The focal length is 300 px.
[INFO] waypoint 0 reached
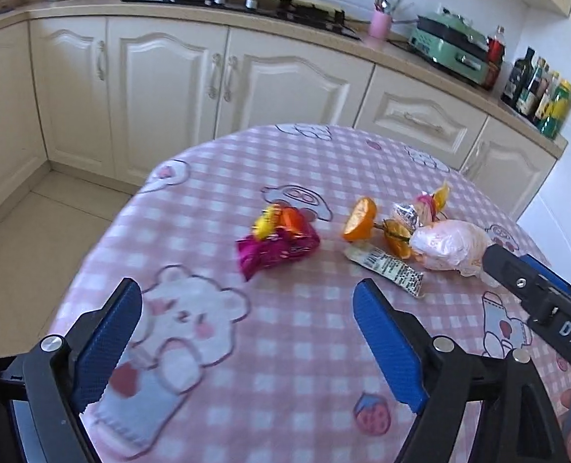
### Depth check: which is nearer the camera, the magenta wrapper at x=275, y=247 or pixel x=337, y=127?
The magenta wrapper at x=275, y=247

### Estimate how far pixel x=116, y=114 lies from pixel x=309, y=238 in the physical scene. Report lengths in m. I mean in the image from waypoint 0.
0.977 m

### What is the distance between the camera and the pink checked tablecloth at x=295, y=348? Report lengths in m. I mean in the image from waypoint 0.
0.188 m

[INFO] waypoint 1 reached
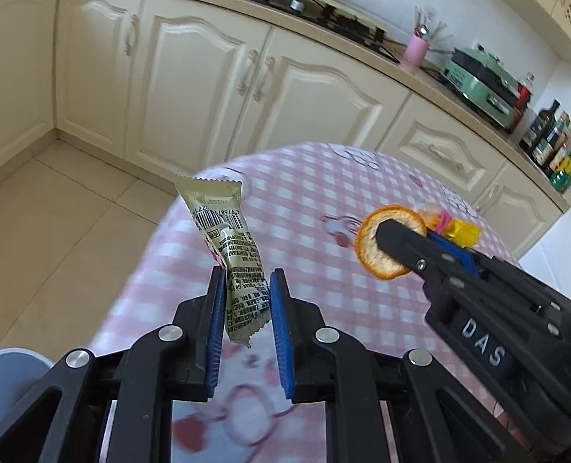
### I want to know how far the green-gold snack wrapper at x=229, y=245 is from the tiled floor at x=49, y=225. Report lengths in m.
1.042 m

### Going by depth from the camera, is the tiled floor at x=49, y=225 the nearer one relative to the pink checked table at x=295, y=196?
No

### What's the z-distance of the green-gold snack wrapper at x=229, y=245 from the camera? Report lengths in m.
0.131 m

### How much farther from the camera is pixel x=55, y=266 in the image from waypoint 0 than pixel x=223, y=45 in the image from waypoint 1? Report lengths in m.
0.131 m

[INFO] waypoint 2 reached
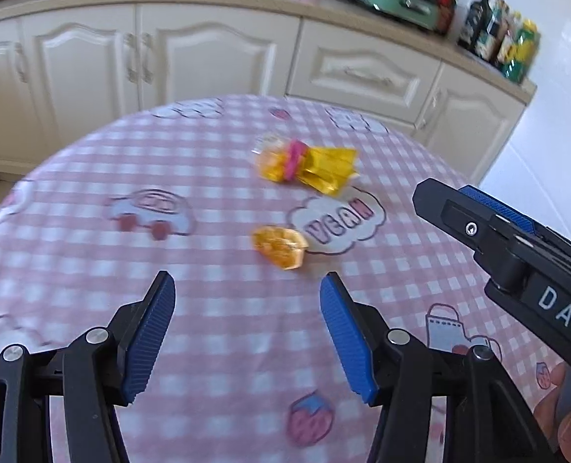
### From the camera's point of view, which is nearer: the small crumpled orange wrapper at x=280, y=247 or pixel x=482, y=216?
Pixel x=482, y=216

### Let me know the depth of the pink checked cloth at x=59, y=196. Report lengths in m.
0.192 m

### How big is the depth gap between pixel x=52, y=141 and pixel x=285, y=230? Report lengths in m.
0.583 m

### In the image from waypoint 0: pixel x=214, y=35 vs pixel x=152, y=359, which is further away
Pixel x=214, y=35

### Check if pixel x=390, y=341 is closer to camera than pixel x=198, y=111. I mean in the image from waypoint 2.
Yes

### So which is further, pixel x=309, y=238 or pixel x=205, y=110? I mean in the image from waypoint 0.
Pixel x=205, y=110

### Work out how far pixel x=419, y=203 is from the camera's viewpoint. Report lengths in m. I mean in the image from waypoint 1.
0.372 m

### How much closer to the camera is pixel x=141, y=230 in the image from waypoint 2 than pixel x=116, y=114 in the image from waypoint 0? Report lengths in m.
0.688 m

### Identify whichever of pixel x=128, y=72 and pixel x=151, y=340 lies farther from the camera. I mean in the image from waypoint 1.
Pixel x=128, y=72

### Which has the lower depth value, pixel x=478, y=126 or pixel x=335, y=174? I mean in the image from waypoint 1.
Pixel x=335, y=174

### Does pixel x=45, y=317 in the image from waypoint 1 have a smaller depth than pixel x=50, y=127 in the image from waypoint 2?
Yes

